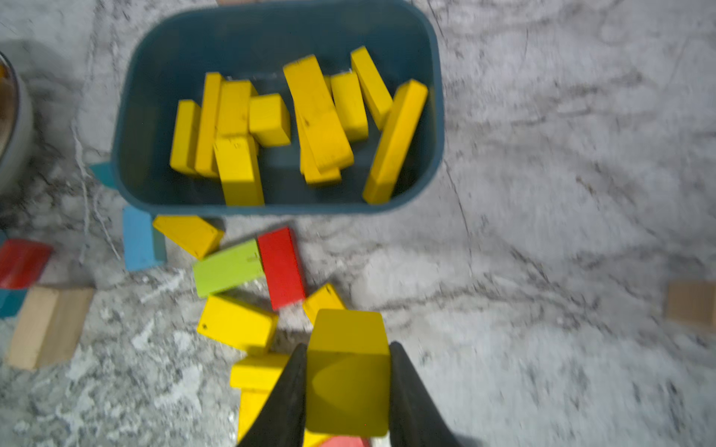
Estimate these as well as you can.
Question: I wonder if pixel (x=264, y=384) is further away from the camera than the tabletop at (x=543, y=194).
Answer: no

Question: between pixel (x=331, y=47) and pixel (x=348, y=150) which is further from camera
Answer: Looks like pixel (x=331, y=47).

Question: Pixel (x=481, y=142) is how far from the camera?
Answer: It's roughly 9.2 in from the lens.

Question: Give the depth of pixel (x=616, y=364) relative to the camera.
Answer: Looks like 7.6 in.

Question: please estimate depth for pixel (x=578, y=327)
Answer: About 7.8 in from the camera.

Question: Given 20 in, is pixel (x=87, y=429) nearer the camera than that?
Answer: yes

